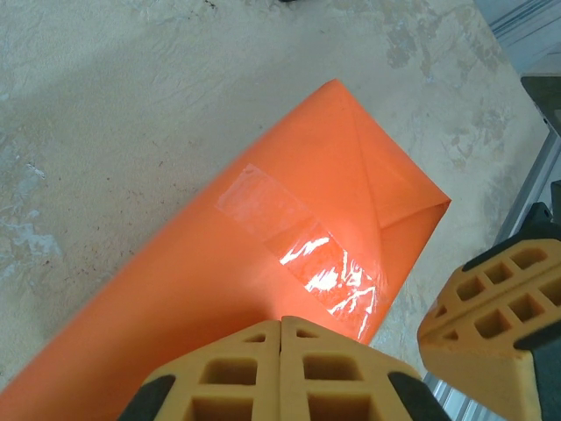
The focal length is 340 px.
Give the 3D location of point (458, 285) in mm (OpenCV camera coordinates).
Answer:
(75, 32, 139)

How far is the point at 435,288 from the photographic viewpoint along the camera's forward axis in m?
0.342

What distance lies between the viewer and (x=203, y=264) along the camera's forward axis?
0.087m

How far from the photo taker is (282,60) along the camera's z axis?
0.978 ft

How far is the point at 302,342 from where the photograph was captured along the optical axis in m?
0.076

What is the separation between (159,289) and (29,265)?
0.160m

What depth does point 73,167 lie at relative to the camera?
211mm

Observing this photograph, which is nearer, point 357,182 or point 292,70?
point 357,182

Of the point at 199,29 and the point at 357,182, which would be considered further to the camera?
the point at 199,29

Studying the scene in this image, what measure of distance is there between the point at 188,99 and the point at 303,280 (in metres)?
0.198

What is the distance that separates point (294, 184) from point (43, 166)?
179mm

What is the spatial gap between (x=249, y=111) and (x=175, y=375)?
0.238 metres

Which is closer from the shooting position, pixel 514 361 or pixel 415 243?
pixel 514 361

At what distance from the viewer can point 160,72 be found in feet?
0.807

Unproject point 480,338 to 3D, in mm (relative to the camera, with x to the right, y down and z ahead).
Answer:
(69, 44, 114)

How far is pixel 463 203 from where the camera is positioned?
0.383 m

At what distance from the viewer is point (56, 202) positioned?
0.204 m

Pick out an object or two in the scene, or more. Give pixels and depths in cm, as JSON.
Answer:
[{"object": "paper", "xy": [202, 288], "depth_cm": 8.6}]
